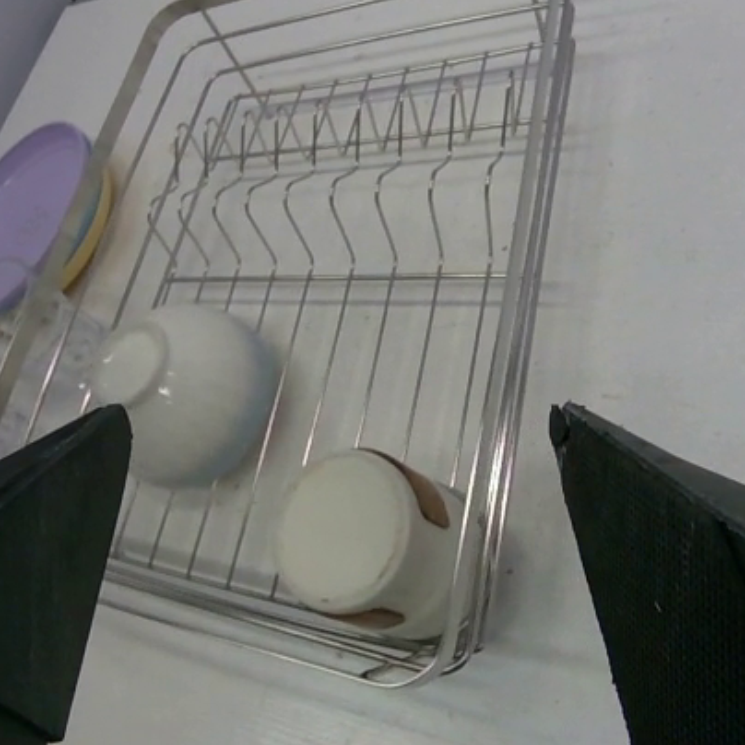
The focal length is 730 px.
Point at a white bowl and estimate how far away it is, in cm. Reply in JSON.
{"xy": [190, 373], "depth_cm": 40.4}
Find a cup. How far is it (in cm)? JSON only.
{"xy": [367, 532], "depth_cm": 27.7}
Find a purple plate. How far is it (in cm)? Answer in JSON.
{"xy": [15, 212], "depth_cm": 67.8}
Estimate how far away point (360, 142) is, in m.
0.532
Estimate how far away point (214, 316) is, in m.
0.436
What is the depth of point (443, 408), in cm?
41.2
